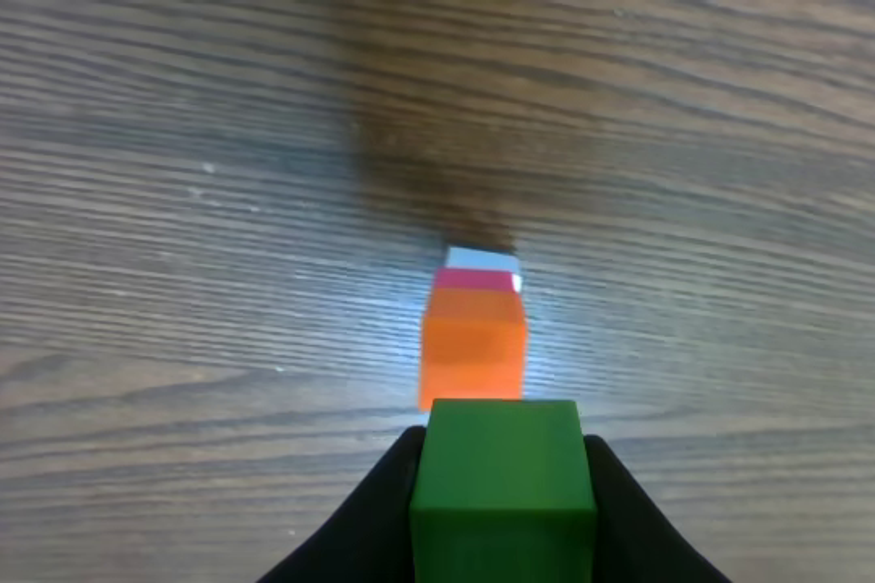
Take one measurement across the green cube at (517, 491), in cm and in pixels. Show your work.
Actual span ≈ 2.6 cm
Opposite edges: (415, 491), (592, 491)
Apparent span = 592 - 415 = 177 px
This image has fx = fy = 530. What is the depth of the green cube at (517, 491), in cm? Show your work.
Distance = focal length * actual span / apparent span = 530 * 2.6 / 177 = 7.8 cm
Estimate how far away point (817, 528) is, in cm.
25.0
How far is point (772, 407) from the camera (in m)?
0.227
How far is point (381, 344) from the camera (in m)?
0.210
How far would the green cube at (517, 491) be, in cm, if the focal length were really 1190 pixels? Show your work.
Distance = focal length * actual span / apparent span = 1190 * 2.6 / 177 = 17.5 cm
